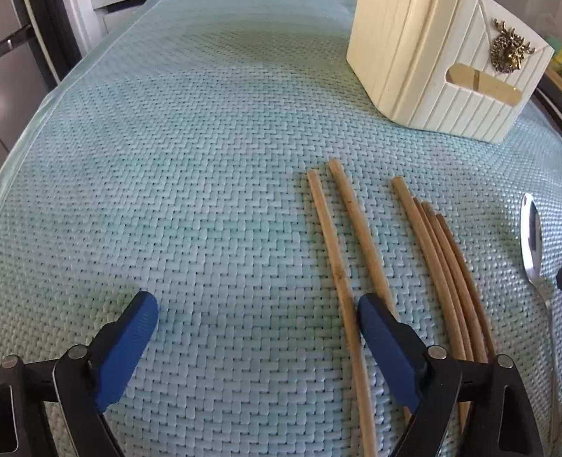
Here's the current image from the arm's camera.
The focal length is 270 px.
For this image, determine the depth of the point at (x=269, y=343). [inches]
Answer:
4.2
Estimate the true distance between the point at (x=227, y=281) and the point at (x=269, y=343). [inches]
Answer:
1.3
what is distance of the point at (x=165, y=174) to the camera
[inches]
Answer:
5.7
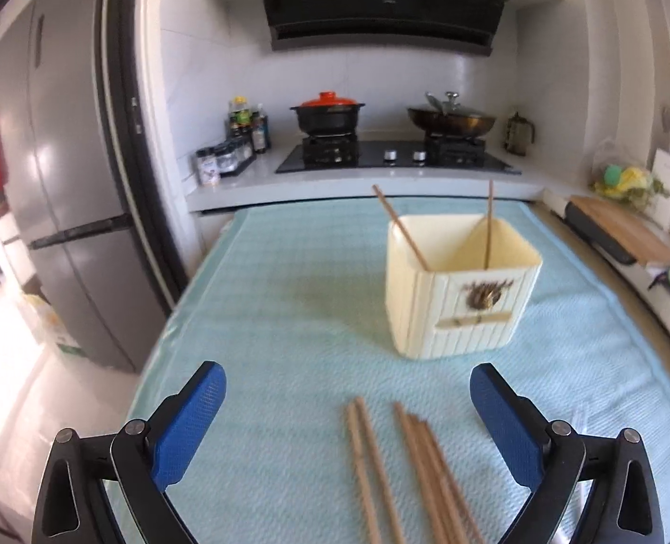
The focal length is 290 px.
For this image, determine the depth of the point at (x=244, y=330). [inches]
Answer:
15.0
Estimate the true distance between the point at (x=516, y=450) and the point at (x=388, y=291). [inches]
Answer:
12.4
what is distance of the point at (x=173, y=354) to the camera
[inches]
Answer:
13.6
